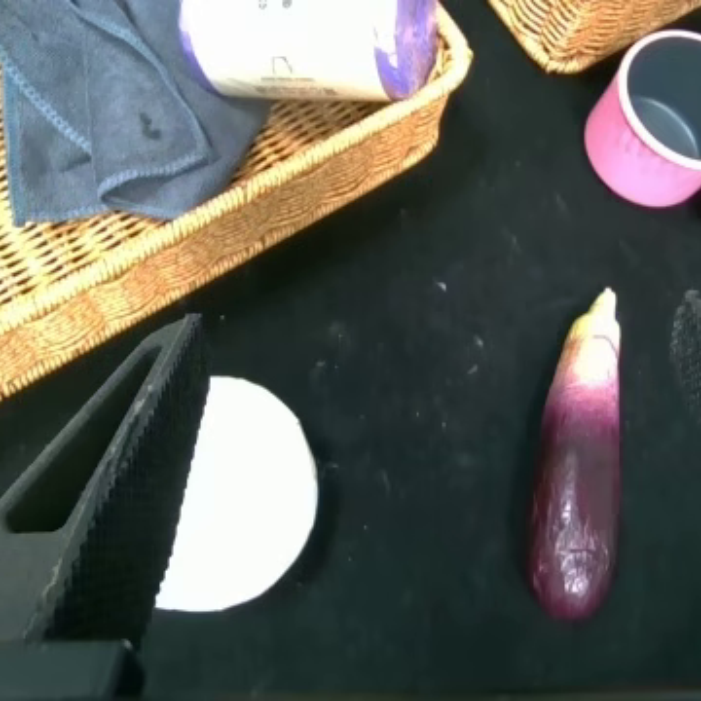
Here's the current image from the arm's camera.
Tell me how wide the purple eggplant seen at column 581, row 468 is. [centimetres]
4 cm.

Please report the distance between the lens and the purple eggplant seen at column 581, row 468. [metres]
0.29 m.

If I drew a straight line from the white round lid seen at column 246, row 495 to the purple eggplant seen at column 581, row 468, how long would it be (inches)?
6 in.

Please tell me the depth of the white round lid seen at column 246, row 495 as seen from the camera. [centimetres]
28 cm.

